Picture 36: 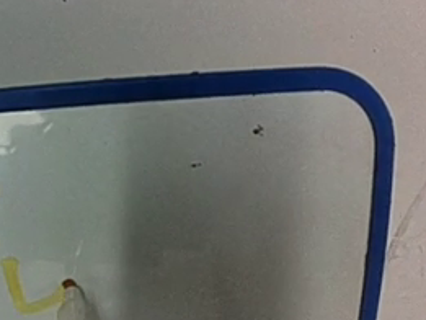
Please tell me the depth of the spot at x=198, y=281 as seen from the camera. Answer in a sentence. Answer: The camera sees the spot at x=198, y=281 at a depth of 144 mm.
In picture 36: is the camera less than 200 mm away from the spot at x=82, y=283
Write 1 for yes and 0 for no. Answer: 1
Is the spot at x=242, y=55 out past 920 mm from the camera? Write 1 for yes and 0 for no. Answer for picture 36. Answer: 0
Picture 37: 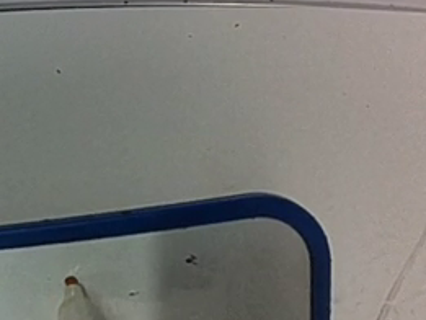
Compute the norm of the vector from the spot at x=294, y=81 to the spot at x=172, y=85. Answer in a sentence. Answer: A straight line from the spot at x=294, y=81 to the spot at x=172, y=85 would be 102 mm long.
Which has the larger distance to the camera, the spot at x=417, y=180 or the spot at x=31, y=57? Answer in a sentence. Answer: Looking at the spot at x=417, y=180 and the spot at x=31, y=57, the one further back is the spot at x=31, y=57.
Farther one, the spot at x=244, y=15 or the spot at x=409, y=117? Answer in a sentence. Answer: In terms of distance to the camera, between the spot at x=244, y=15 and the spot at x=409, y=117 the larger belongs to the spot at x=244, y=15.
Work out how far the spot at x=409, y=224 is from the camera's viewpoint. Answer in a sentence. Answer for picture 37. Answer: The spot at x=409, y=224 sits 372 mm from the camera.
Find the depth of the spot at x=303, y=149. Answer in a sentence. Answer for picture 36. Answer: The distance between the lens and the spot at x=303, y=149 is 137 mm.
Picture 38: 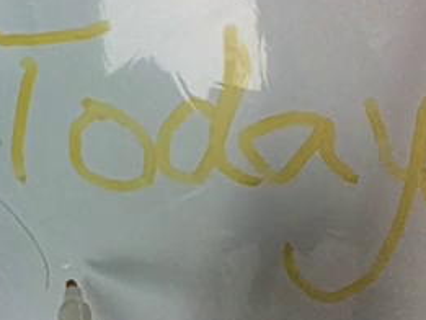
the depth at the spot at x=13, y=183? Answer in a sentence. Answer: The camera sees the spot at x=13, y=183 at a depth of 147 mm.
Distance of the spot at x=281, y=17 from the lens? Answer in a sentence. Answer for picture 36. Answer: The camera sees the spot at x=281, y=17 at a depth of 461 mm.
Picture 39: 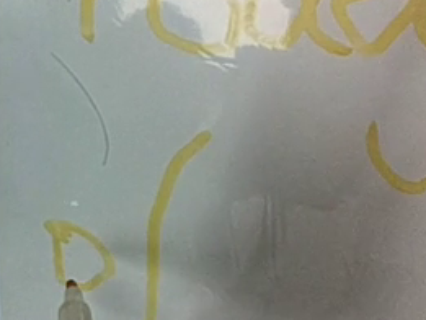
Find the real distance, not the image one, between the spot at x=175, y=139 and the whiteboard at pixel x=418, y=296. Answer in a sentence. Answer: The segment joining the spot at x=175, y=139 and the whiteboard at pixel x=418, y=296 has a length of 78 mm.
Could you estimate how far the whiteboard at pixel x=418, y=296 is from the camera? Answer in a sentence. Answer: The depth of the whiteboard at pixel x=418, y=296 is 143 mm.
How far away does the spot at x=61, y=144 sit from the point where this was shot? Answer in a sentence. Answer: In this image, the depth of the spot at x=61, y=144 is roughly 147 mm.
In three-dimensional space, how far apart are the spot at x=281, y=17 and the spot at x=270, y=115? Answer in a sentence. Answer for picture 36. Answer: The vector from the spot at x=281, y=17 to the spot at x=270, y=115 has a length of 347 mm.
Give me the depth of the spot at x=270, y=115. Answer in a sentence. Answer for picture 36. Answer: Along the camera's viewing axis, the spot at x=270, y=115 is 133 mm out.
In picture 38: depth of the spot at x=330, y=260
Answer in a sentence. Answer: Seen from the camera, the spot at x=330, y=260 lies at a depth of 140 mm.
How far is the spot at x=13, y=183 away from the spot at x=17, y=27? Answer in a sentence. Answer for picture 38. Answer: From the spot at x=13, y=183 to the spot at x=17, y=27 it is 43 mm.
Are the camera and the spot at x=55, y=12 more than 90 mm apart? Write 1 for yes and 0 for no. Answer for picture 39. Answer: 1
